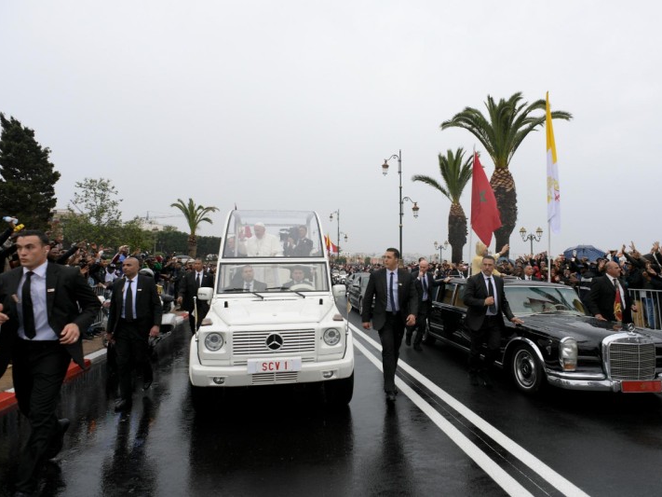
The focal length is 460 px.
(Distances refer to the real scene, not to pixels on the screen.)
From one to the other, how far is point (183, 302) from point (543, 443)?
26.5ft

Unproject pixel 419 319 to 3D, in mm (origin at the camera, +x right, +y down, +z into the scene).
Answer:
(1931, 1540, 9927)

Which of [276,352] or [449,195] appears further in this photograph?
[449,195]

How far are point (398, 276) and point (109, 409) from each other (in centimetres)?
414

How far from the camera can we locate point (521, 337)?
21.1 feet

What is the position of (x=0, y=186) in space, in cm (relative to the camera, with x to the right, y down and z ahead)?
(-3425, -647, 4875)

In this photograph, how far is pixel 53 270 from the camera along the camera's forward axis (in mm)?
4028

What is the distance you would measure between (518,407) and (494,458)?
1791 mm

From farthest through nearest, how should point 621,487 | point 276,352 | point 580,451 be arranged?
point 276,352 → point 580,451 → point 621,487

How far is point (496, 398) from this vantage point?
20.0 ft

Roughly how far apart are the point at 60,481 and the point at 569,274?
13617 millimetres

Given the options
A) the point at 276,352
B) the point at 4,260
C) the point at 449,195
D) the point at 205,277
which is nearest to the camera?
the point at 276,352

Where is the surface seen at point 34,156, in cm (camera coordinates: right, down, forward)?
(-3408, -1063, 5403)

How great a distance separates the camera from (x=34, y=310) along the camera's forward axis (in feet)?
12.7

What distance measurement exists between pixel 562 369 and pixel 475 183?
8103mm

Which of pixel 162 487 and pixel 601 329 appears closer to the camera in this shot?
pixel 162 487

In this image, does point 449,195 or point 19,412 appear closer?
point 19,412

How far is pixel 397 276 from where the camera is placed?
6.55 meters

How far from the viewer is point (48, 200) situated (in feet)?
176

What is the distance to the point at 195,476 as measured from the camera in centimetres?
390

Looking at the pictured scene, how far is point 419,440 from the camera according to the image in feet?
15.3

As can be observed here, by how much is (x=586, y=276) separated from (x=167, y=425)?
479 inches

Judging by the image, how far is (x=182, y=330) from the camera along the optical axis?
13.6 meters
